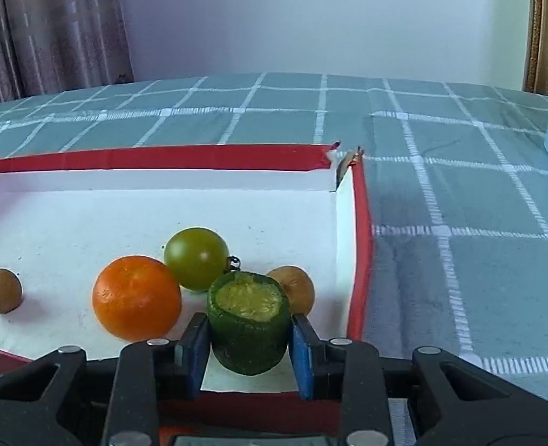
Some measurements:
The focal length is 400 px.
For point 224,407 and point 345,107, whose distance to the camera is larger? Of point 224,407 and point 345,107, the more distant from the viewpoint is point 345,107.
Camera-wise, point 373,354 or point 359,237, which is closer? In the comparison between point 373,354 and point 359,237, the closer to the camera is point 373,354.
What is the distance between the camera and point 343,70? Judging by eye, point 343,70 is 102.3 centimeters from the camera.
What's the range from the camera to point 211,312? The camera sees point 211,312 at a depth of 13.1 centimeters.
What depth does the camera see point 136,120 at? The range from the camera to point 136,120 is 45.0 centimeters.
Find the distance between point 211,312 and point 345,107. As the crow flies, point 211,312 to point 345,107 is 37.1 centimeters.
